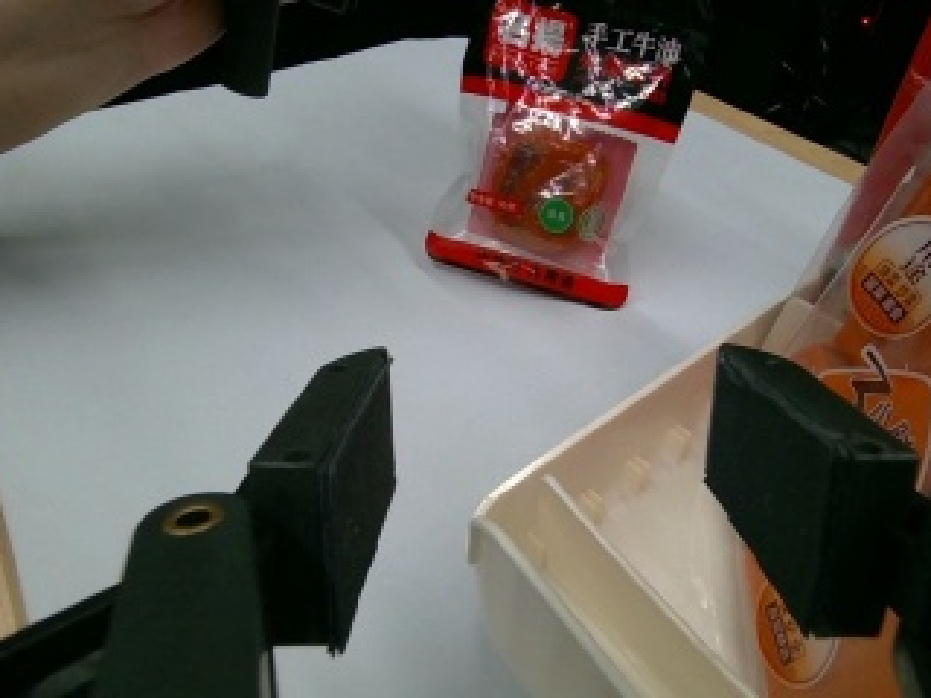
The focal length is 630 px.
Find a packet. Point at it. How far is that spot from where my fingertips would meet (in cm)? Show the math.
Where the fingertips would meet: at (549, 385), depth ~ 11.2 cm
Packet: at (580, 68), depth ~ 31.1 cm
Ahead = object depth - fingertip depth = 31.1 - 11.2 = 19.9 cm
Right of the fingertips ~ 3.1 cm
Down from the fingertips ~ -14.5 cm
Straight-line distance = sqrt(ahead**2 + right**2 + down**2) = sqrt(19.9**2 + 3.1**2 + (-14.5)**2) = 24.8 cm
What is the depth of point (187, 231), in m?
0.38
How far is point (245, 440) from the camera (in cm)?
26.9
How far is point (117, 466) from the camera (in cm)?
25.9
